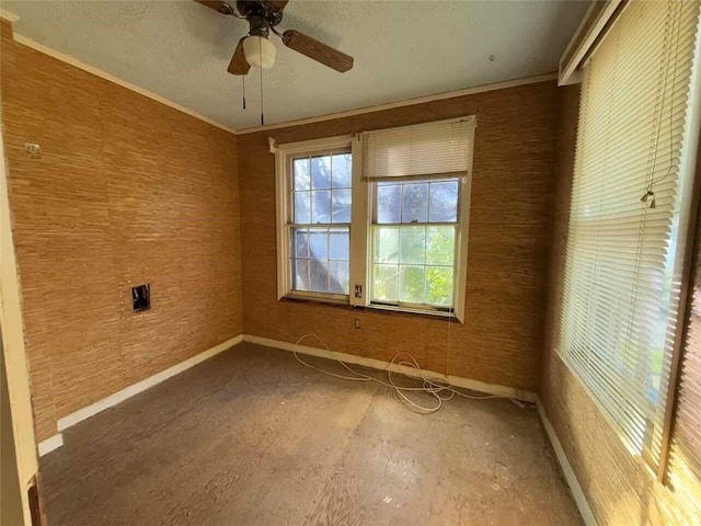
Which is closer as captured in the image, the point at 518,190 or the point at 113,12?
the point at 113,12

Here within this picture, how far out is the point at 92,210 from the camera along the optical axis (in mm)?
2012

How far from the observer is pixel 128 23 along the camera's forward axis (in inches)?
62.3

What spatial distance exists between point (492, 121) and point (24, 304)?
3.39 m

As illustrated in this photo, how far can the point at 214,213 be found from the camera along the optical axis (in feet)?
9.75

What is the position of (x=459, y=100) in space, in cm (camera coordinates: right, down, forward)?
(87, -130, 229)

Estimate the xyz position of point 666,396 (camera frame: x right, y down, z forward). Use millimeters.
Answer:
(992, 418, 904)

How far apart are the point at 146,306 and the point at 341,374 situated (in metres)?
1.77

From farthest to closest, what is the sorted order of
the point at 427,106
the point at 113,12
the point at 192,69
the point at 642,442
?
the point at 427,106 > the point at 192,69 > the point at 113,12 > the point at 642,442

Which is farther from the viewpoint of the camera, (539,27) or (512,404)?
(512,404)

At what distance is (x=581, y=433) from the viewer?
1456 mm

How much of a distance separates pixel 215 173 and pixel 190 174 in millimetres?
302

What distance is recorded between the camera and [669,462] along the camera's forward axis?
87 centimetres

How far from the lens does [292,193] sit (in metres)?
3.13

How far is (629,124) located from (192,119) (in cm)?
312

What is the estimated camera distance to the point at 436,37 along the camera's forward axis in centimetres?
168

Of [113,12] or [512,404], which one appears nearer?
[113,12]

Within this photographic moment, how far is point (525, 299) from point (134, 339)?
3.10 meters

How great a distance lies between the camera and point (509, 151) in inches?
85.4

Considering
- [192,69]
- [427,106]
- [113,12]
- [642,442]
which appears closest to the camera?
[642,442]

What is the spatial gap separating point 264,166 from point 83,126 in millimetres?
1453

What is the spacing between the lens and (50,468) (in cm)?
160

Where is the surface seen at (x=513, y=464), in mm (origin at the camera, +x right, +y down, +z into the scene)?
(945, 1168, 1674)
